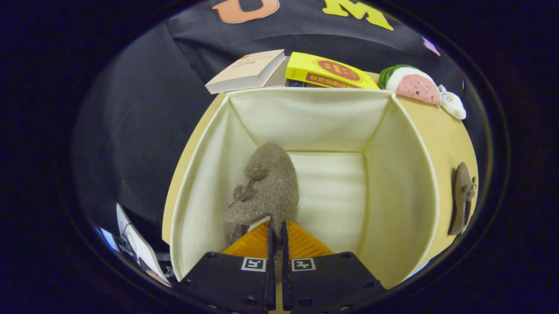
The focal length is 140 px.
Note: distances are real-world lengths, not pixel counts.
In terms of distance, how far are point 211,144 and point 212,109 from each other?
34.5 cm

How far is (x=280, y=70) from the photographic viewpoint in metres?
0.30

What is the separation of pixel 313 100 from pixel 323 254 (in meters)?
0.15

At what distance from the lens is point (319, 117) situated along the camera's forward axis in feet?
0.49

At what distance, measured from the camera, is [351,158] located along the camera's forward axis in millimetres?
221

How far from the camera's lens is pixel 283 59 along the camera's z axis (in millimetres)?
331

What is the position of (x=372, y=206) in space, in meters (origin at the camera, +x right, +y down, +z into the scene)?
(0.128, 0.077, 0.162)

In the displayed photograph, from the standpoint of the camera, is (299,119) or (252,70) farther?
(252,70)

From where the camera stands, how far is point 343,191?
19.6 centimetres

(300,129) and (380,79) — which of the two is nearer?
(300,129)

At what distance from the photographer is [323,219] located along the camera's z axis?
17.9 centimetres

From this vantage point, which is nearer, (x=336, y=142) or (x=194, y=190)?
(x=194, y=190)

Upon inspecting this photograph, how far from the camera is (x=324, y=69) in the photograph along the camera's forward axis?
262mm

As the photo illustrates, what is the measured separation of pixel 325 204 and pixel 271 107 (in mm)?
166

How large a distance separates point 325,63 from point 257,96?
30.4 cm

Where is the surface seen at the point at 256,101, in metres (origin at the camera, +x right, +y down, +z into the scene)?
(-0.029, -0.072, 0.139)

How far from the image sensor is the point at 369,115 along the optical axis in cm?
13.2

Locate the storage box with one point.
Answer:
(406, 174)
